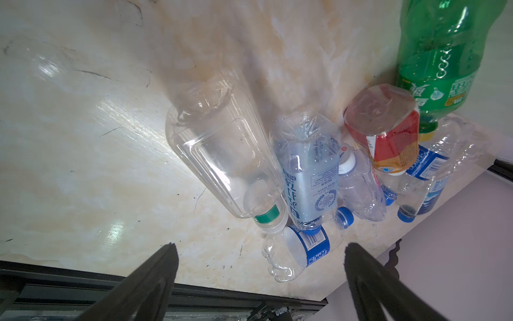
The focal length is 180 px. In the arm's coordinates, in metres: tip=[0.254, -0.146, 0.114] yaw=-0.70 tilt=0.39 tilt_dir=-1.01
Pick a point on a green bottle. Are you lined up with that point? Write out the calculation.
Green bottle: pixel (444, 27)
Where the gripper would land: (217, 148)
Gap right in the picture ≈ 0.188 m
Gap up in the picture ≈ 0.095 m
Picture right, in the arm's axes = (cos(yaw), sin(yaw)) = (cos(-0.70), sin(-0.70)) = (0.765, -0.644)
Picture up, in the arm's axes = (-sin(yaw), cos(yaw)) = (0.644, 0.765)
Move = gap right · picture right + gap up · picture up = 0.188 · (0.765, -0.644) + 0.095 · (0.644, 0.765) = (0.205, -0.048) m
New position = tip + move = (0.254, -0.146) + (0.205, -0.048) = (0.459, -0.194) m
Length of the move = √(0.205² + (-0.048)²) = 0.211 m
Lined up (within 0.02 m)? 0.211 ≥ 0.02, so no
